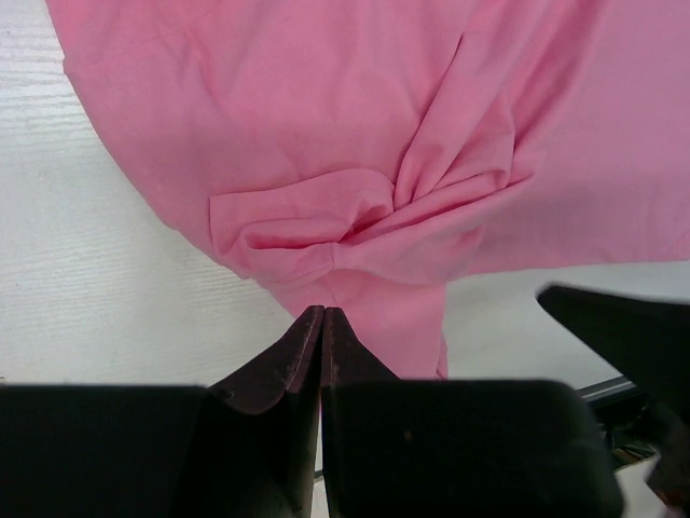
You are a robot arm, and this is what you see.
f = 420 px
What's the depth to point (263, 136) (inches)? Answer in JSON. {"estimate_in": 10.0}
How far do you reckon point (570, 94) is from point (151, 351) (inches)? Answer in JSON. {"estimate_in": 13.9}
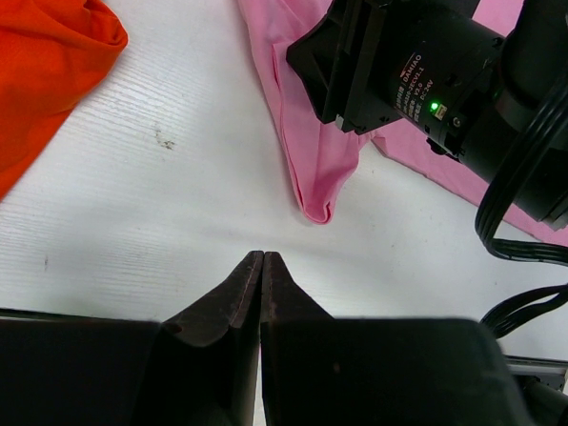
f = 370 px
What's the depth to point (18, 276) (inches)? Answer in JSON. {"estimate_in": 9.7}
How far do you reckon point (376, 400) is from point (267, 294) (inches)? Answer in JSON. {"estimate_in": 2.6}
